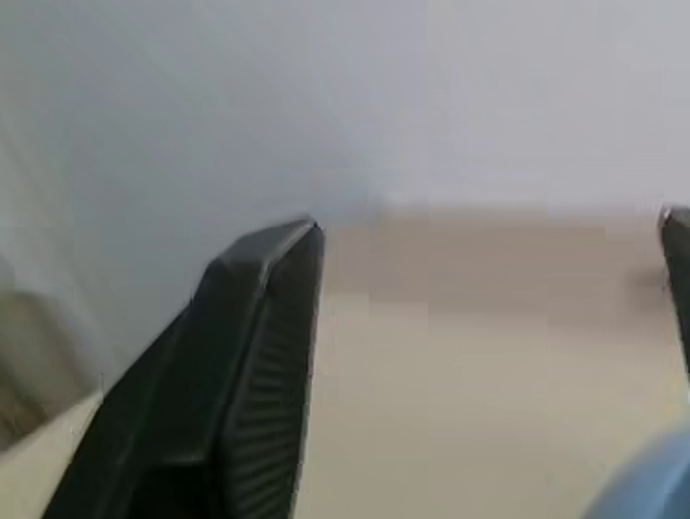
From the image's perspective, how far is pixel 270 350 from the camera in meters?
0.07

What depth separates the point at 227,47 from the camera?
886 millimetres

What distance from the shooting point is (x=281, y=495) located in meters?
0.08

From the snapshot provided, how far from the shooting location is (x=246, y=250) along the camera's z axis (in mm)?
82

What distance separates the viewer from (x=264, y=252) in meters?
0.08

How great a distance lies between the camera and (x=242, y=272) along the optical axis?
7.6 centimetres

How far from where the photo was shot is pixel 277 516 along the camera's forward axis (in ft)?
0.25

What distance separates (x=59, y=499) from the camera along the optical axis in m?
0.06
